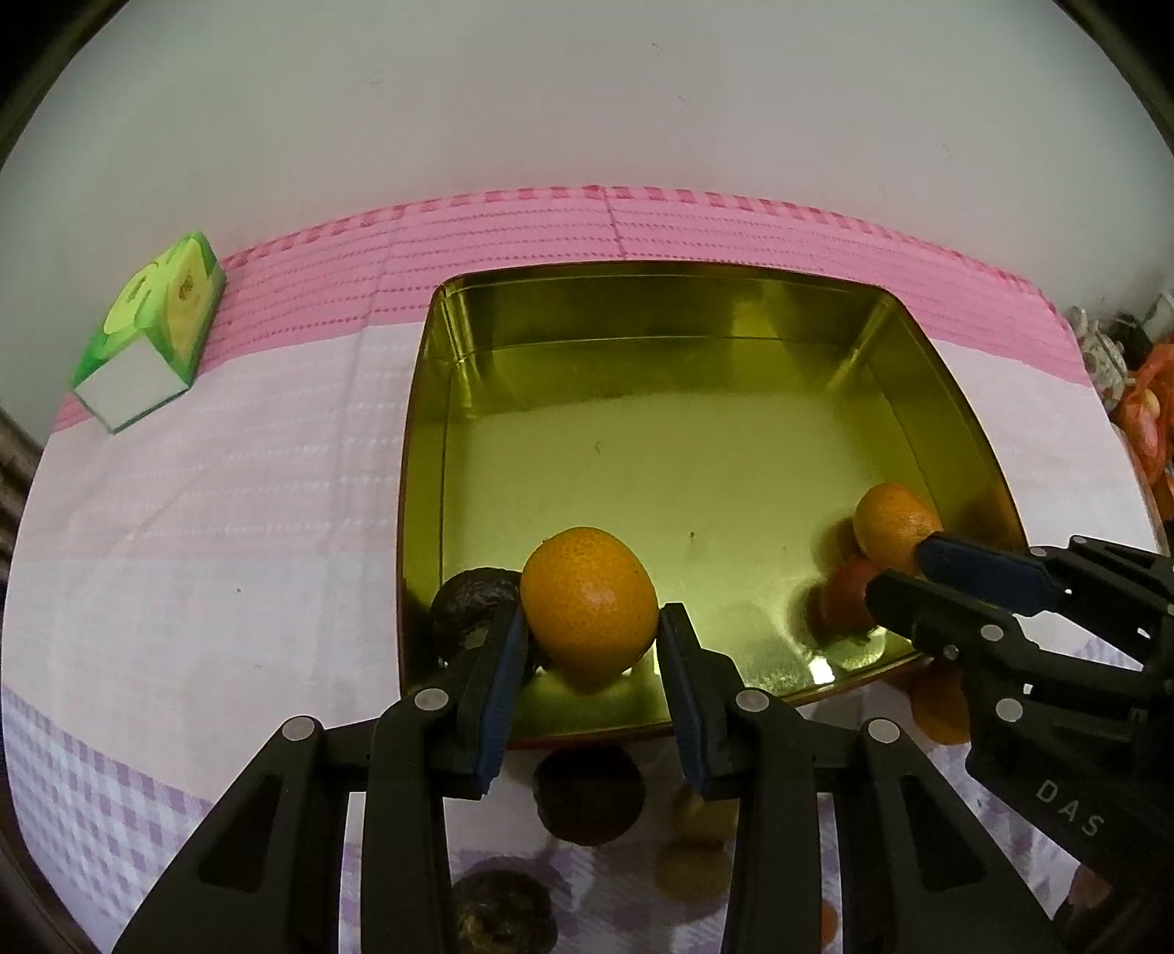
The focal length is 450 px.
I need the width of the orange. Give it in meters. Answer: 0.034 meters
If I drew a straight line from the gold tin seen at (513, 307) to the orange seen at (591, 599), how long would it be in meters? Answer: 0.140 meters
